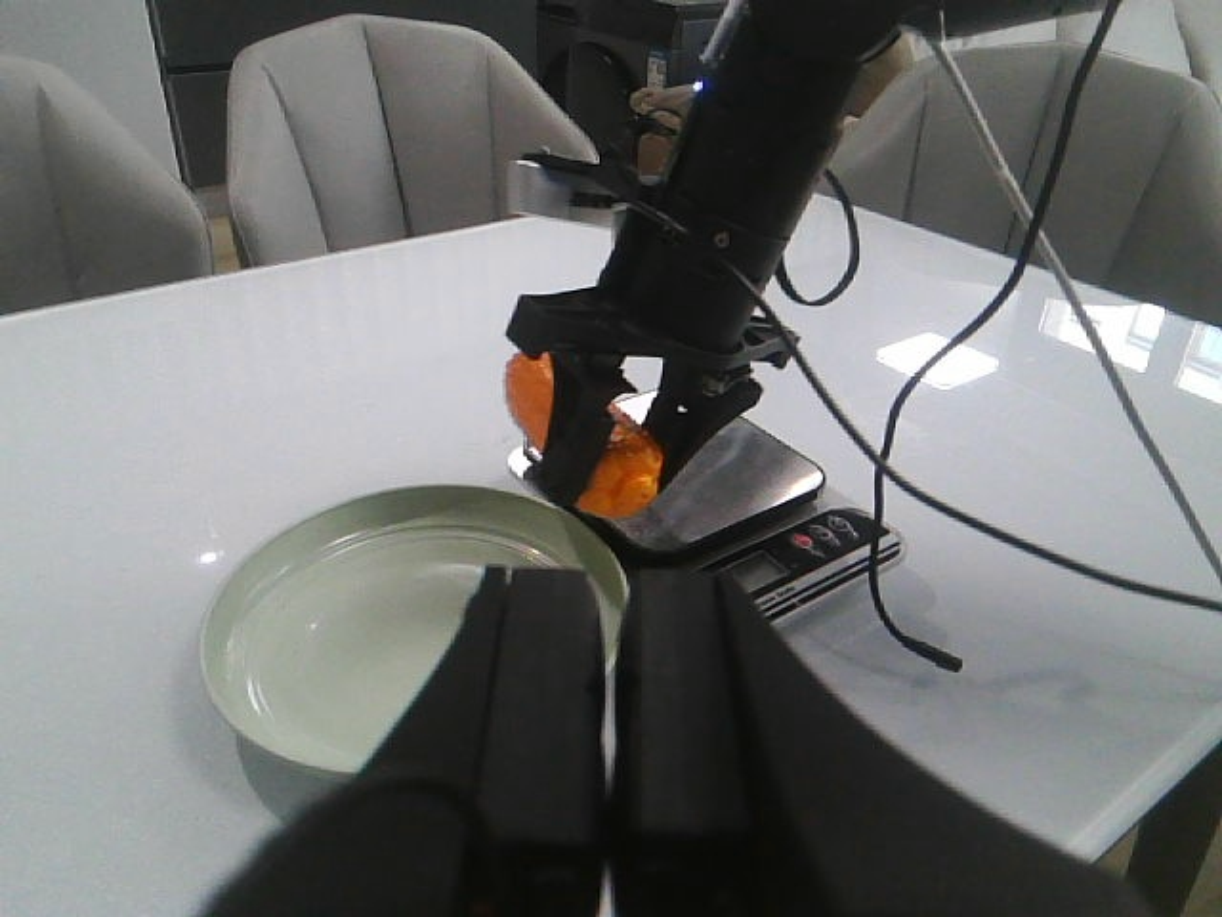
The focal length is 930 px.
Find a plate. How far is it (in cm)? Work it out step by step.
Position in the image: (333, 625)
Opposite edges: (210, 696), (592, 533)
Size in pixels = √((592 - 210)² + (696 - 533)²) = 415 px
Physical size ≈ 19.2 cm
Depth = focal length · physical size / size in pixels = 930 · 19.2 / 415 = 43.0 cm
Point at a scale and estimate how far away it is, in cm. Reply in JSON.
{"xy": [749, 511], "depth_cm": 50.3}
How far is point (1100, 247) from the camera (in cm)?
110.2
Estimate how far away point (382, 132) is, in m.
1.245
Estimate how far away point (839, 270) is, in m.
0.926
